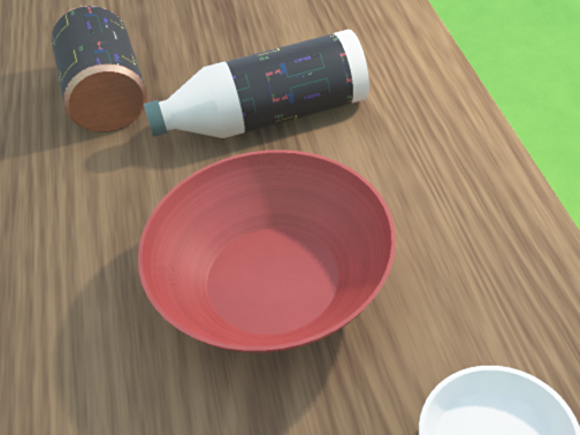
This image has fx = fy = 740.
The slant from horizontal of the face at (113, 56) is 29°.
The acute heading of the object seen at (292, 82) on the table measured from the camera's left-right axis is 17°.
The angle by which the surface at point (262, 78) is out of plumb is 55°.
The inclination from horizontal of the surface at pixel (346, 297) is 44°.
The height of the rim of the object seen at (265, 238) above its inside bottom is 5 centimetres.
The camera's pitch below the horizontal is 48°.
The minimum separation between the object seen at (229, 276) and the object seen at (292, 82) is 6 centimetres.
